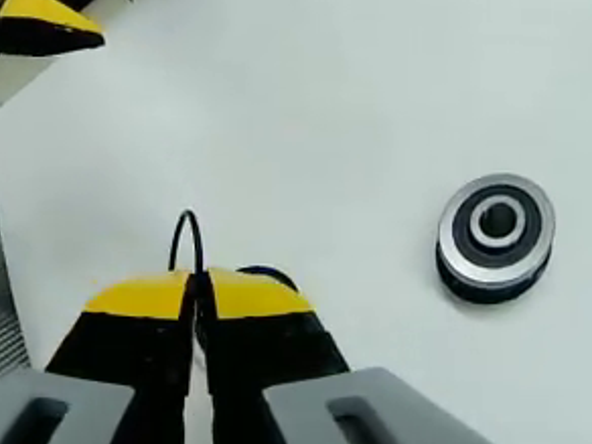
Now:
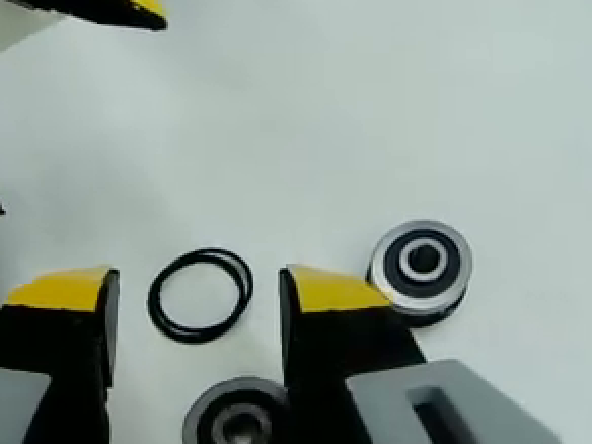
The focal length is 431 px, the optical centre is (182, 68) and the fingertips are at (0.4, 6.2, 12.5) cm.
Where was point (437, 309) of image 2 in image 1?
[524, 276]
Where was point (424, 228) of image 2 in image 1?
[493, 184]
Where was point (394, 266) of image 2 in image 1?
[465, 235]
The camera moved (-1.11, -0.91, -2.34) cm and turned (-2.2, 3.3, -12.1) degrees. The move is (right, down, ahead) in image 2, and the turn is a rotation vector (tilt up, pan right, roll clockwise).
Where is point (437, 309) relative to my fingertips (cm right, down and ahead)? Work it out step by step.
Match in image 1: (524, 276)
Lens distortion: too large to triangulate
Estimated depth ~ 11.8 cm
Right of the camera ~ 9.3 cm
Down from the camera ~ 8.7 cm
Offset = (right, down, depth) - fingertips = (9.3, 8.7, 11.8) - (0.4, 6.2, 12.5) = (8.9, 2.5, -0.7) cm
Between the fingers? no
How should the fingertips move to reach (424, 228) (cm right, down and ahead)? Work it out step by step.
Match in image 1: (493, 184)
Lens distortion: too large to triangulate
Estimated depth ~ 14.5 cm
Right of the camera ~ 9.8 cm
Down from the camera ~ 6.4 cm
Offset = (right, down, depth) - fingertips = (9.8, 6.4, 14.5) - (0.4, 6.2, 12.5) = (9.4, 0.2, 2.0) cm
Between the fingers? no
